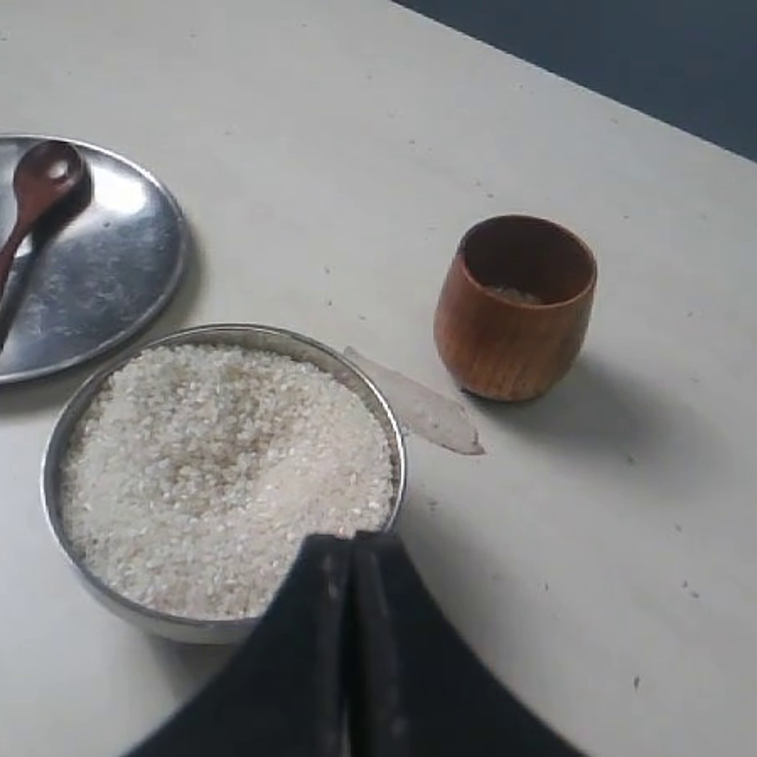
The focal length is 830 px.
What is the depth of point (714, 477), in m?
0.420
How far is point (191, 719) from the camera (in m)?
0.071
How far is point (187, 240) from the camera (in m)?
0.497
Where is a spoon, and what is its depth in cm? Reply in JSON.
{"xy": [51, 169], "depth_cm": 50.8}
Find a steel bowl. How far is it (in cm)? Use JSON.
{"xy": [265, 338], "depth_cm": 37.0}
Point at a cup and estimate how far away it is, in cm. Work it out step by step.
Pixel: (516, 361)
Edge pixels: (485, 397), (544, 220)
Span in pixels = sqrt((544 - 485)^2 + (397 - 220)^2) = 187 px
Real span ≈ 9.3 cm
Distance from the camera = focal length * real span / span in pixels = 830 * 9.3 / 187 = 41.3 cm
